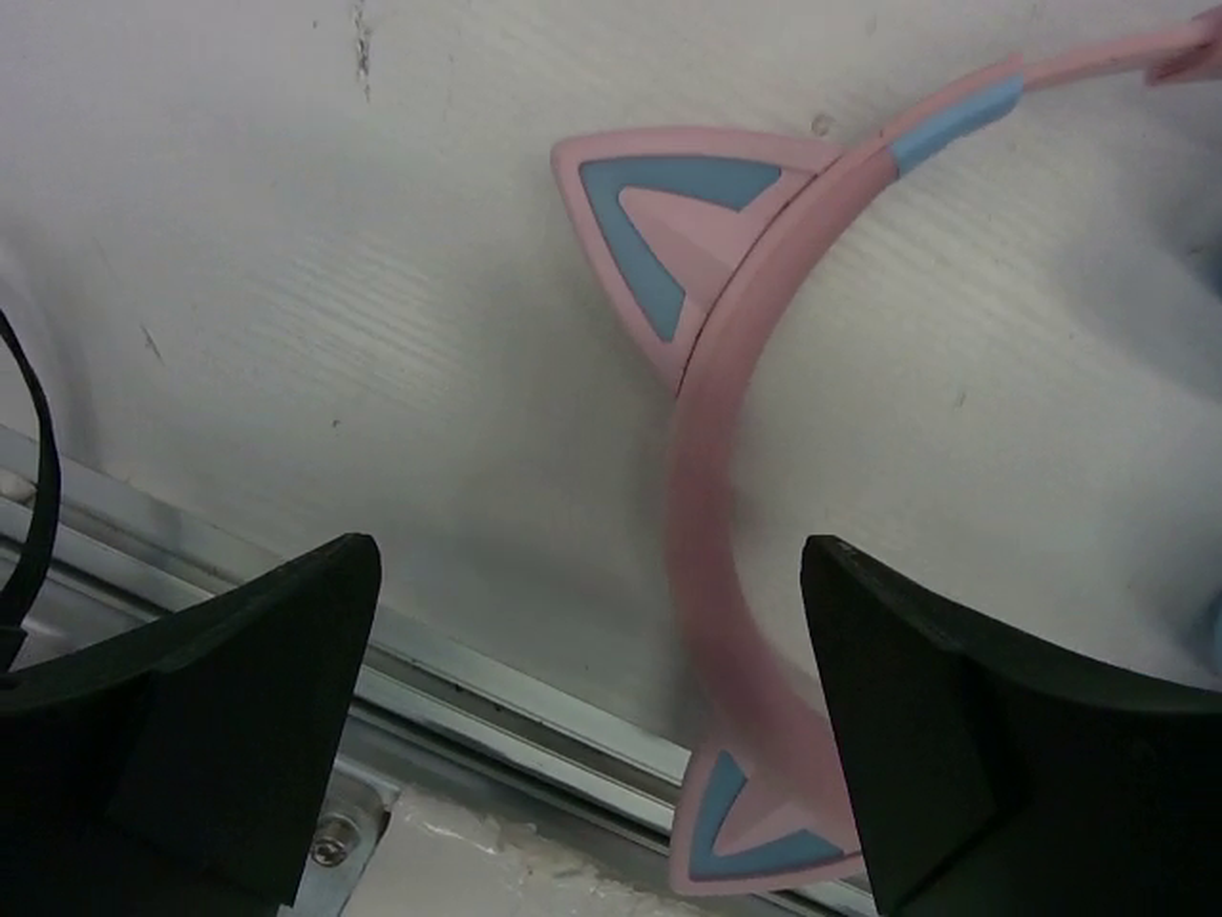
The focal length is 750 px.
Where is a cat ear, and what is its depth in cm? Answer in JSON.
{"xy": [669, 205], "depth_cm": 14.3}
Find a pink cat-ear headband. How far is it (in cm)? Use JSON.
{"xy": [701, 224], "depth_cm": 14.3}
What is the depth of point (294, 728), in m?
0.113
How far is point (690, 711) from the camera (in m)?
0.200
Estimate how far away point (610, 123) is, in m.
0.160
